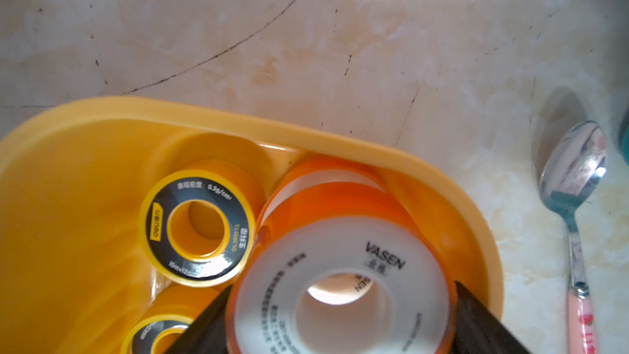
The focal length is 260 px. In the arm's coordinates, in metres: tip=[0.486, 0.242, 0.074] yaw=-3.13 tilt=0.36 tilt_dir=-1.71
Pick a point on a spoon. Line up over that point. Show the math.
Spoon: pixel (575, 166)
Where the gripper would land: (339, 233)
Error right in the picture: about 0.120 m
Error up in the picture: about 0.039 m
Picture right, in the arm's axes = (cos(yaw), sin(yaw)) = (cos(-3.13), sin(-3.13)) = (-1.000, -0.012)
Picture up, in the arm's axes = (-sin(yaw), cos(yaw)) = (0.012, -1.000)
Move = error right * picture right + error up * picture up = 0.120 * (-1.000, -0.012) + 0.039 * (0.012, -1.000) = (-0.120, -0.040) m
Target = tip + move = (0.486, 0.242) + (-0.120, -0.040) = (0.366, 0.202) m
Length of the move = sqrt((-0.120)^2 + (-0.040)^2) = 0.126 m
Lined up to begin with (within 0.02 m)? 0.126 >= 0.02, so no
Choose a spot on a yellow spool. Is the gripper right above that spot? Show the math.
Yellow spool: pixel (202, 207)
Where the gripper would land: (339, 233)
Error right in the picture: about -0.071 m
Error up in the picture: about 0.019 m
Picture right, in the arm's axes = (cos(yaw), sin(yaw)) = (cos(-3.13), sin(-3.13)) = (-1.000, -0.012)
Picture up, in the arm's axes = (-sin(yaw), cos(yaw)) = (0.012, -1.000)
Move = error right * picture right + error up * picture up = -0.071 * (-1.000, -0.012) + 0.019 * (0.012, -1.000) = (0.071, -0.018) m
Target = tip + move = (0.486, 0.242) + (0.071, -0.018) = (0.557, 0.224) m
Length of the move = sqrt(0.071^2 + (-0.018)^2) = 0.073 m
Lined up (within 0.02 m)? 0.073 >= 0.02, so no
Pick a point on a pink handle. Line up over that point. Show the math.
Pink handle: pixel (582, 336)
Where the gripper would land: (339, 233)
Error right in the picture: about 0.148 m
Error up in the picture: about -0.061 m
Picture right, in the arm's axes = (cos(yaw), sin(yaw)) = (cos(-3.13), sin(-3.13)) = (-1.000, -0.012)
Picture up, in the arm's axes = (-sin(yaw), cos(yaw)) = (0.012, -1.000)
Move = error right * picture right + error up * picture up = 0.148 * (-1.000, -0.012) + (-0.061) * (0.012, -1.000) = (-0.149, 0.059) m
Target = tip + move = (0.486, 0.242) + (-0.149, 0.059) = (0.337, 0.301) m
Length of the move = sqrt((-0.149)^2 + 0.059^2) = 0.160 m
Lined up to begin with (within 0.02 m)? 0.160 >= 0.02, so no
